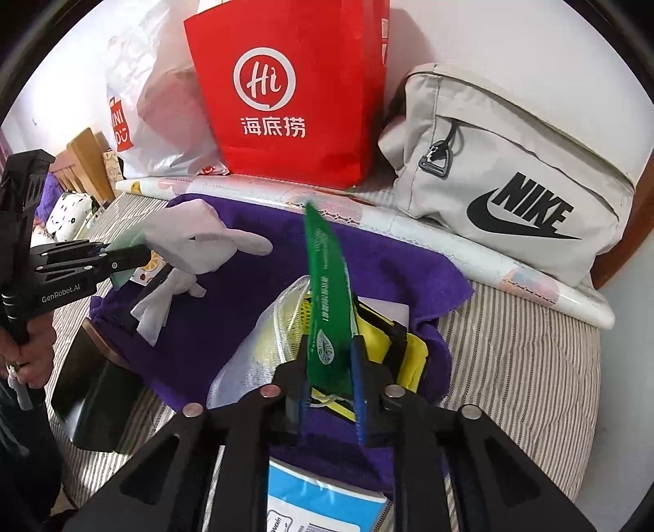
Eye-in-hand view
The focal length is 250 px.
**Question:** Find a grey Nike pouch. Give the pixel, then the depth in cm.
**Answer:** <515, 196>, 19 cm

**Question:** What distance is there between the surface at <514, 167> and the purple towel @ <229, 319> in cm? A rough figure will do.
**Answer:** Around 31 cm.

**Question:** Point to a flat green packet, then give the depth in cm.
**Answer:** <327, 286>, 12 cm

